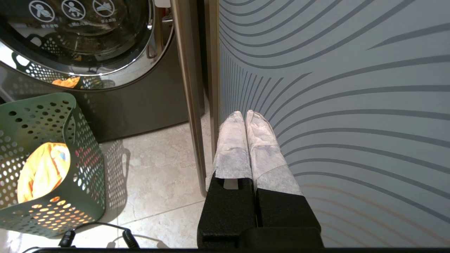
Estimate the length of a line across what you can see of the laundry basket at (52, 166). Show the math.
True span ≈ 44.2 cm
Opposite edges: (52, 93), (52, 236)
Span in the image = 236 - 93 = 143 px
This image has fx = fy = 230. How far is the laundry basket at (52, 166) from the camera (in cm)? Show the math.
Distance = focal length * true span / span in the image = 230 * 44.2 / 143 = 71.1 cm
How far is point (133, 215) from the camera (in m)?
0.771
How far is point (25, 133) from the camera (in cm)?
76.5
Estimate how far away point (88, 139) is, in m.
0.756
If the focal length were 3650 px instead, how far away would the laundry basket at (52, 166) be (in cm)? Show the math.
Distance = focal length * true span / span in the image = 3650 * 44.2 / 143 = 1128.2 cm
